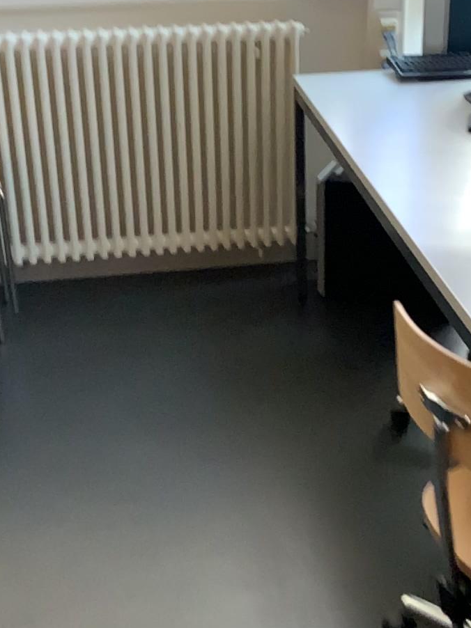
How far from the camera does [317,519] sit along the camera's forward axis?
254 centimetres

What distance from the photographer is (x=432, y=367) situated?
1.64 m

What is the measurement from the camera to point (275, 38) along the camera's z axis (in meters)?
3.48

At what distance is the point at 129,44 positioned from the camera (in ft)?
11.2

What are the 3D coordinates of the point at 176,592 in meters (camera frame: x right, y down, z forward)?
(-0.12, 0.57, 2.34)

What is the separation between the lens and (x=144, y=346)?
130 inches

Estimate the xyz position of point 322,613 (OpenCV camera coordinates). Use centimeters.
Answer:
(17, 60, 226)

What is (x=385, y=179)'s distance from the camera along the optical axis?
2.41 m

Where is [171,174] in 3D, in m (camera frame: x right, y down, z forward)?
(-0.21, -0.46, 3.65)

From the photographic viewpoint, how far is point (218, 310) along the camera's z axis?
352cm

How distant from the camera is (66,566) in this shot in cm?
242

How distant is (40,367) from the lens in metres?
3.21
